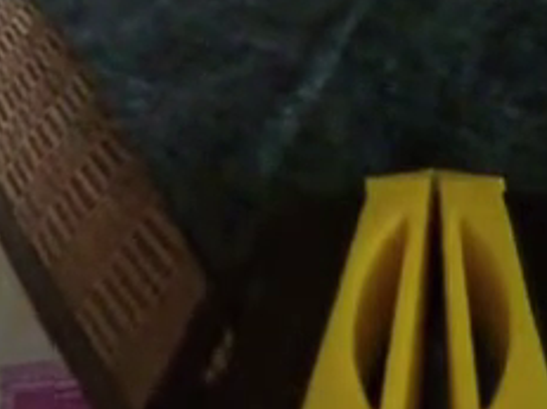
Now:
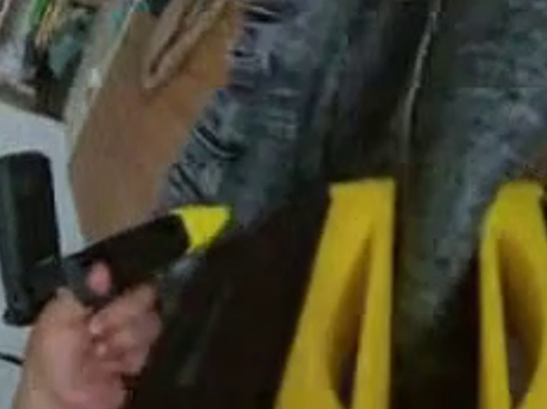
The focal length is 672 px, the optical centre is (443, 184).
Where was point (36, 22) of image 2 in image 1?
out of view
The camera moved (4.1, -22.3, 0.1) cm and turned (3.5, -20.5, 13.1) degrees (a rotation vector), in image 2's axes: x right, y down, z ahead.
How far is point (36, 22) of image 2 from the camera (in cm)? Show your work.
In image 1: out of view, so can't triangulate
Depth by eye ≈ 338.0 cm
